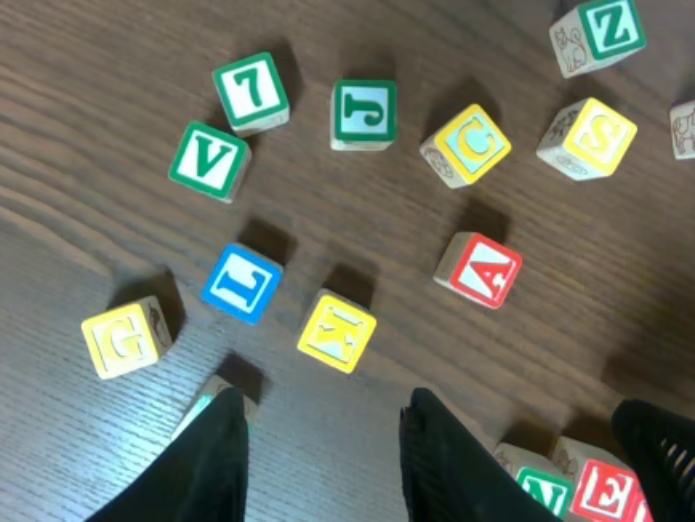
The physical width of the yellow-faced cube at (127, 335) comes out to 3.6 centimetres.
